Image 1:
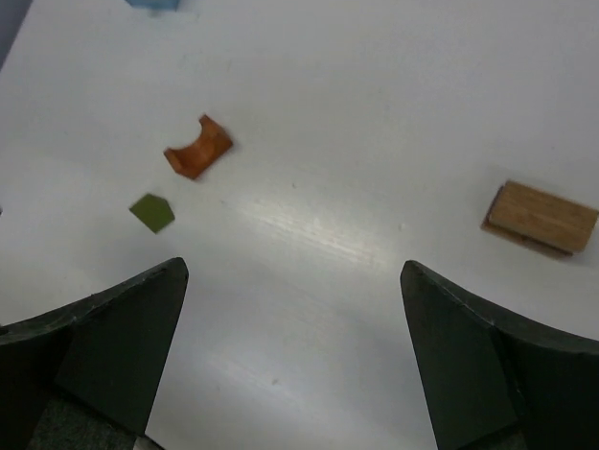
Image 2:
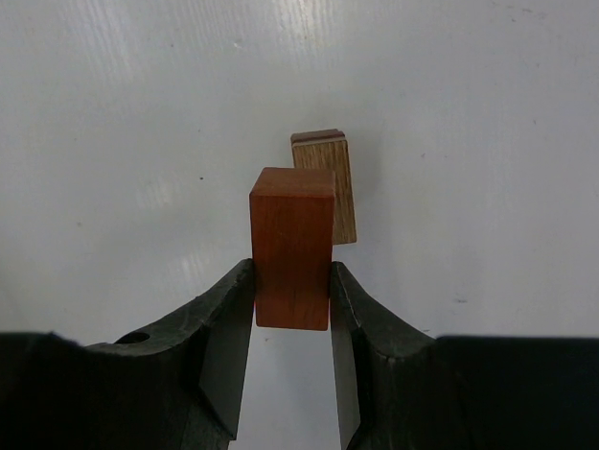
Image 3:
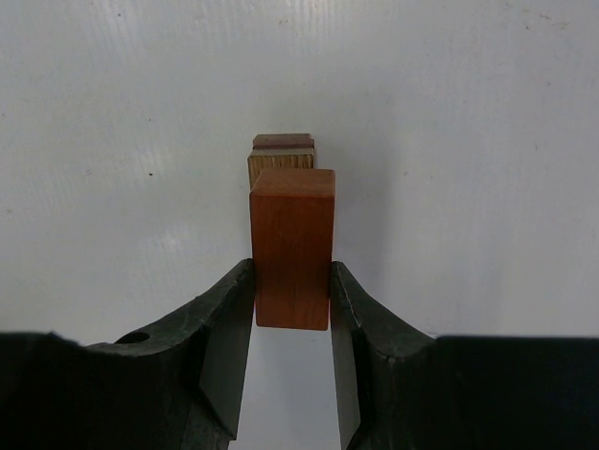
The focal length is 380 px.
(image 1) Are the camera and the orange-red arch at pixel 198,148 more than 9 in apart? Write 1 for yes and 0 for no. 1
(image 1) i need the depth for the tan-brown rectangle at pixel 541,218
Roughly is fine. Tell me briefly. 10 in from the camera.
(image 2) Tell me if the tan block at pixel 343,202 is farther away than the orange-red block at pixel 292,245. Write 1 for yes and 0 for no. 1
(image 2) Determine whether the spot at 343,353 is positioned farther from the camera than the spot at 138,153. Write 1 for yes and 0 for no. 0
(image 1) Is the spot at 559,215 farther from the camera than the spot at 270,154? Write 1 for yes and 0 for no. 0
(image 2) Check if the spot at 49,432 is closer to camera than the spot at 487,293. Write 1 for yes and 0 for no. 1
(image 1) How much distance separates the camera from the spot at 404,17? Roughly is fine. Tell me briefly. The spot at 404,17 sits about 14 in away.
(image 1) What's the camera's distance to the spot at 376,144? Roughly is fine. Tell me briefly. 13 in, roughly.
